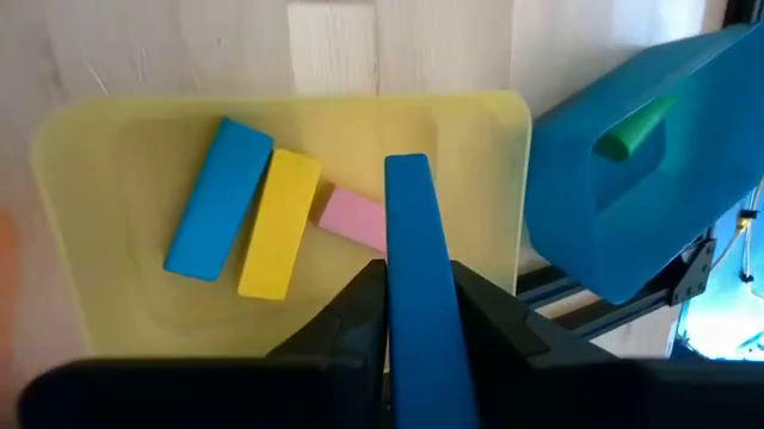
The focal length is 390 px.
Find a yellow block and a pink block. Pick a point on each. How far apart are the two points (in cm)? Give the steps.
Yellow block: at (278, 223), depth ≈ 18.9 cm
Pink block: at (353, 219), depth ≈ 21.0 cm
Difference across the image ≈ 3.5 cm
Depth difference = 21.0 - 18.9 = 2.1 cm
Distance = sqrt(difference across the image^2 + depth difference^2) = sqrt(3.5^2 + 2.1^2) = 4.1 cm
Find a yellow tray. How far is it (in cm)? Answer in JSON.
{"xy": [108, 155], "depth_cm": 16.8}
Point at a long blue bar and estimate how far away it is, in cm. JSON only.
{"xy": [416, 268], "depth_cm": 8.8}
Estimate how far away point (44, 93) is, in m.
0.153
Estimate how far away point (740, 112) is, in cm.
28.8
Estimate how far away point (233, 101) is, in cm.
18.4
